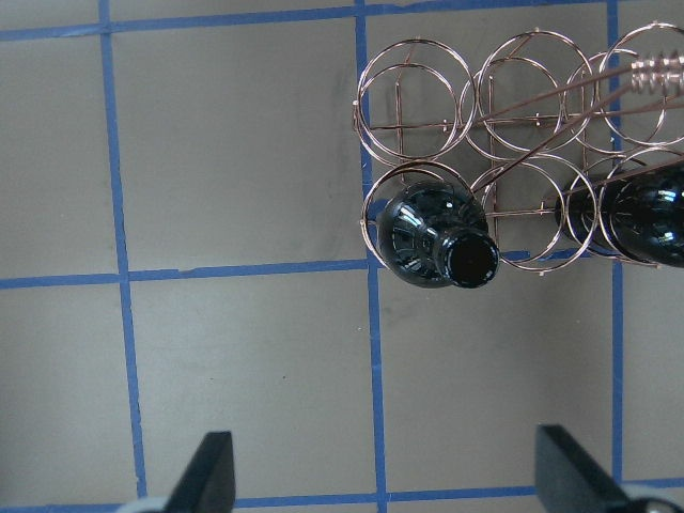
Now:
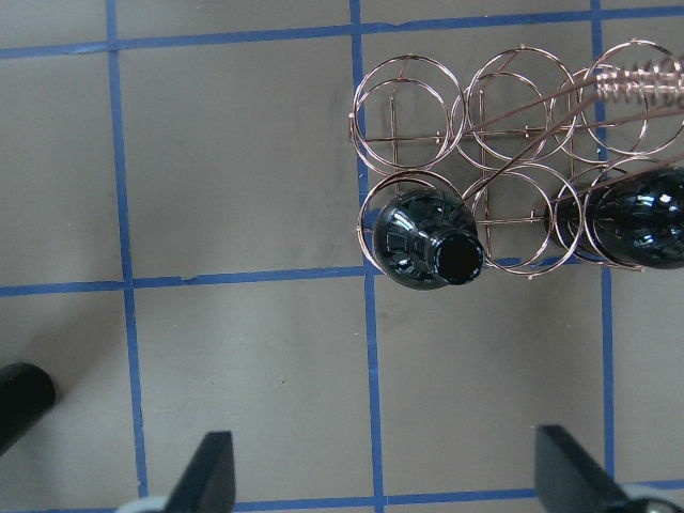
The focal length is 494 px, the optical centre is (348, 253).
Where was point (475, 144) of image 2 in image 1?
[484, 133]
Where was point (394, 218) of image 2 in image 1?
[401, 213]
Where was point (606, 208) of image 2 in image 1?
[624, 203]
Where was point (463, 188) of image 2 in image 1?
[471, 179]
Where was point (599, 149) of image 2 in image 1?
[613, 137]
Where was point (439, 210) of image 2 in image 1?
[449, 204]
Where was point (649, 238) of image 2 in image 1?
[669, 236]
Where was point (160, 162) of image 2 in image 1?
[156, 151]
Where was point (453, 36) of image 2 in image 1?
[462, 19]
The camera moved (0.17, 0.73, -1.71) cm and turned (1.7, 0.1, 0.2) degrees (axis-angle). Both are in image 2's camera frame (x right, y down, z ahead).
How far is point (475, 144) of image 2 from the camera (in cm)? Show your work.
Match in image 1: (484, 133)
Lens distortion: small
Corrected for the turn = (484, 133) rotated by (-1.7, -0.1, -0.2) degrees = (482, 148)
Disparity in x = 482 − 475 = 7 px, too small to triangulate
Depth ≈ 49.5 cm
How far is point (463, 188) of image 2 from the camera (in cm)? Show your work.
Match in image 1: (471, 179)
Lens distortion: small
Corrected for the turn = (471, 179) rotated by (-1.7, -0.1, -0.2) degrees = (469, 194)
Disparity in x = 469 − 463 = 6 px, too small to triangulate
Depth ≈ 49.6 cm
